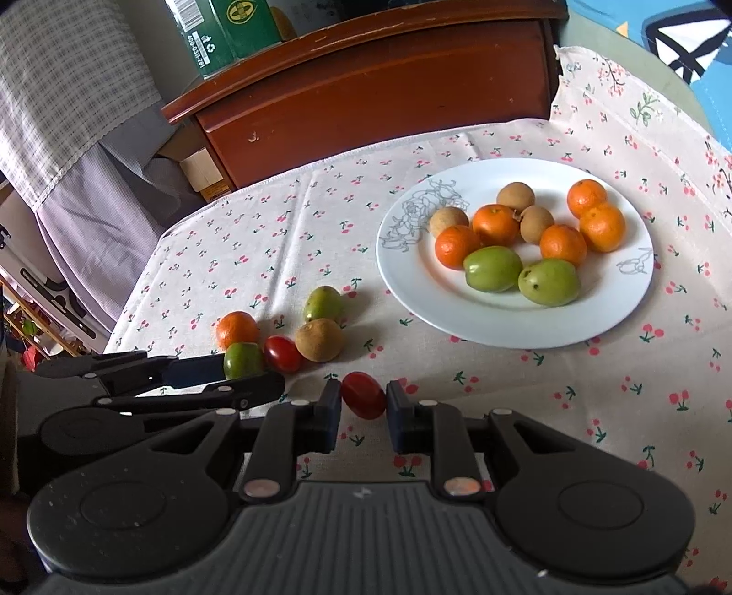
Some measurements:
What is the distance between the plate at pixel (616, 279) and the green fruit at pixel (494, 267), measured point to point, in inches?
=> 3.2 inches
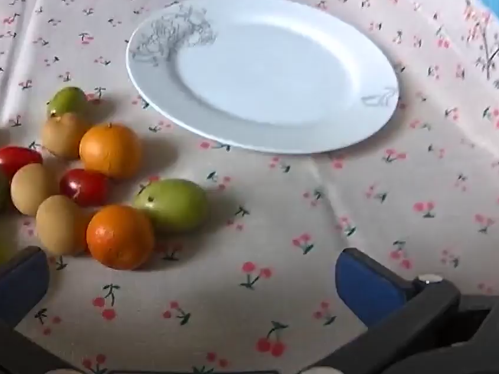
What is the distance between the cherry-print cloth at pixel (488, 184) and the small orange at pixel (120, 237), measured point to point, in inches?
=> 9.4 inches
